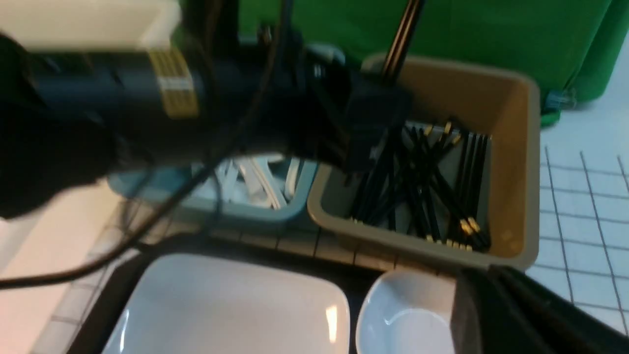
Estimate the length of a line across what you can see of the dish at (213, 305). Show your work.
Physical size ≈ 23.4 cm
Opposite edges: (127, 303), (347, 303)
Size in pixels = 347 − 127 = 220 px
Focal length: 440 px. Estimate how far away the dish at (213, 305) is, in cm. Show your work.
Distance from the camera = focal length × physical size / size in pixels = 440 × 23.4 / 220 = 46.8 cm
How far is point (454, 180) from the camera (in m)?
0.587
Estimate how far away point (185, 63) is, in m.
0.230
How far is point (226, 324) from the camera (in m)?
0.470
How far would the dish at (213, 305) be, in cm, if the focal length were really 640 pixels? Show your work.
Distance from the camera = focal length × physical size / size in pixels = 640 × 23.4 / 220 = 68.1 cm
